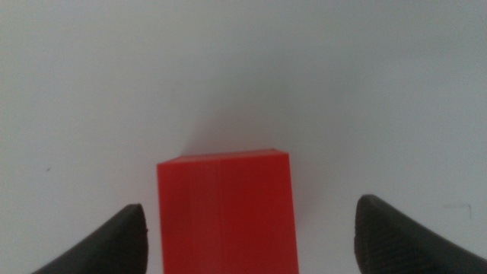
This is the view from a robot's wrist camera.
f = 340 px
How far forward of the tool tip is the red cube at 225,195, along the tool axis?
0.8 inches
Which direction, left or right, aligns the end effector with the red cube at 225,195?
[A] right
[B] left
[B]
